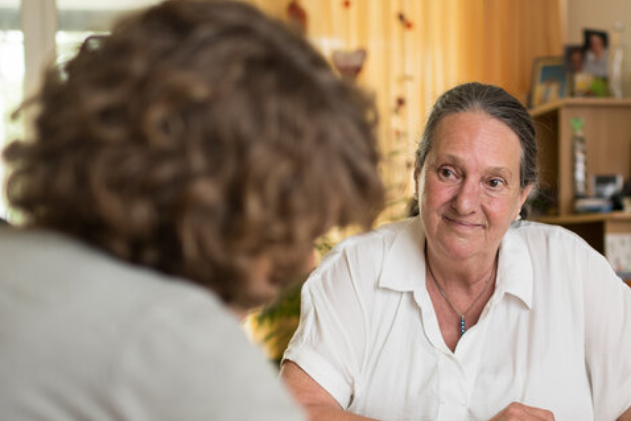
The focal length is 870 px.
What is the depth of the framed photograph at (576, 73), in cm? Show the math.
Endpoints: (575, 44), (582, 95)
Real size ≈ 23.1 cm
Apparent size = sqrt((582 - 575)^2 + (95 - 44)^2) = 51 px
Depth = focal length * real size / apparent size = 870 * 23.1 / 51 = 394.1 cm
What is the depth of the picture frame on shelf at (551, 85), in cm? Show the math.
Endpoints: (548, 56), (548, 102)
Real size ≈ 21.7 cm
Apparent size = 102 - 56 = 46 px
Depth = focal length * real size / apparent size = 870 * 21.7 / 46 = 410.4 cm
